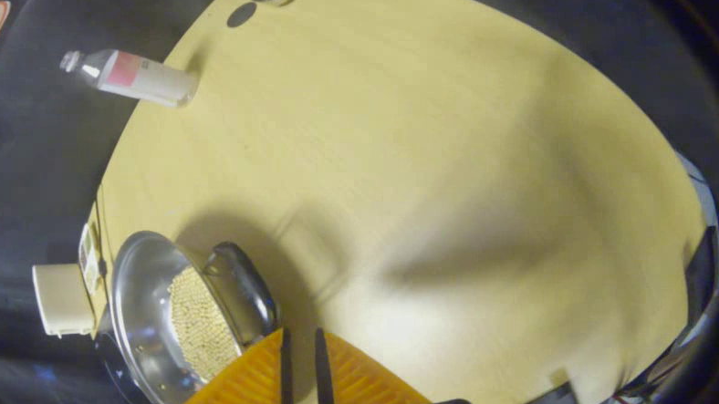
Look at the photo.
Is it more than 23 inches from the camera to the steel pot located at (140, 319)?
No.
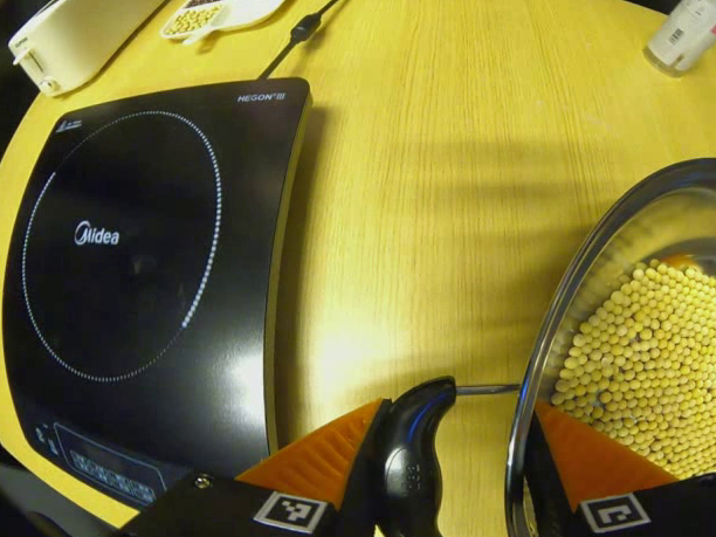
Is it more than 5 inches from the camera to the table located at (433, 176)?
Yes.
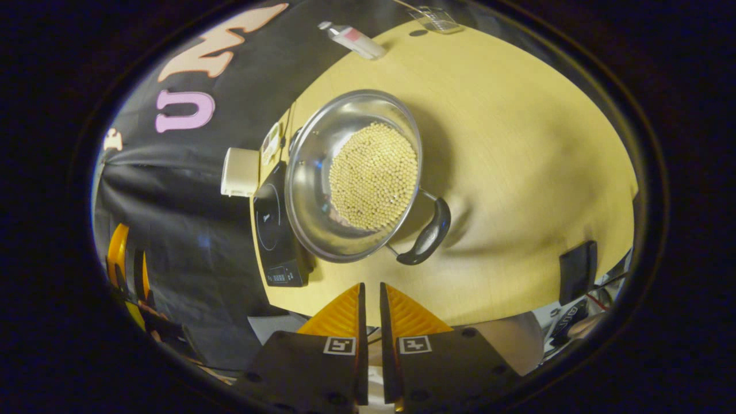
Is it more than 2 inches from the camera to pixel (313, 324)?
Yes.
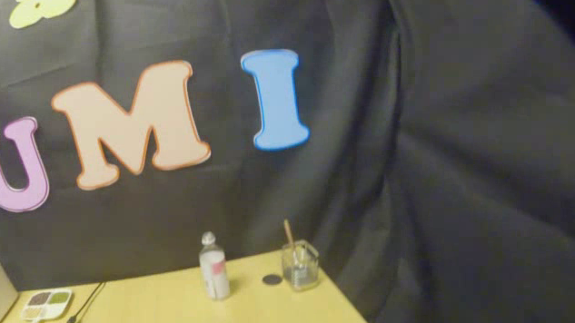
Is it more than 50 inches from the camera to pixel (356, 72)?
No.
